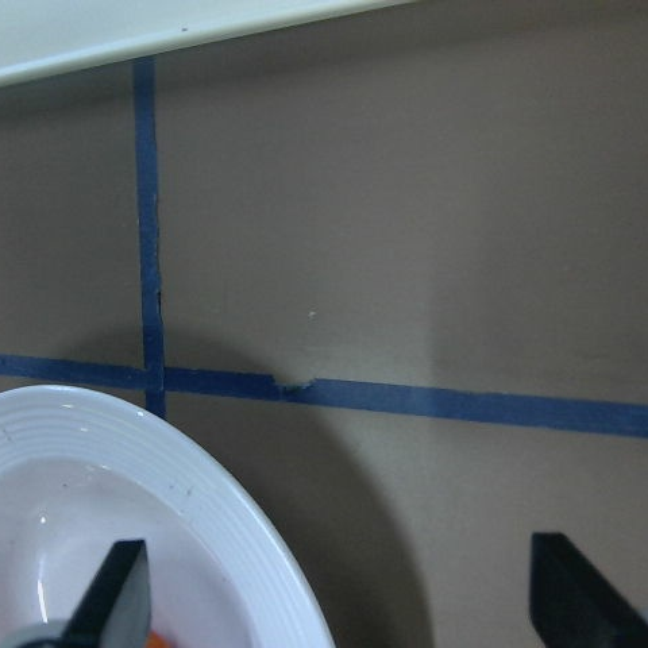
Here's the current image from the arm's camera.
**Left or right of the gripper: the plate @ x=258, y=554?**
Left, as far as I can tell.

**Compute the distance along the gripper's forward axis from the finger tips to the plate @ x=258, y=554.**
3.8 cm forward.

